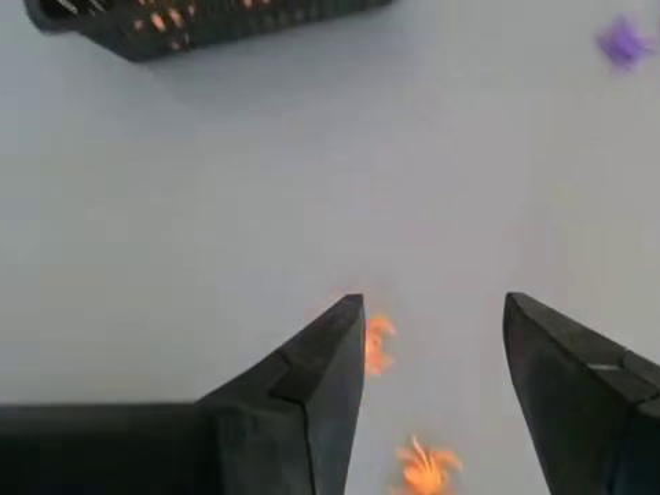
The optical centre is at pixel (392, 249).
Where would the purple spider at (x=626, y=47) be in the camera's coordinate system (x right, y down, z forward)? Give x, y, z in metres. (0.129, -0.109, 0.246)
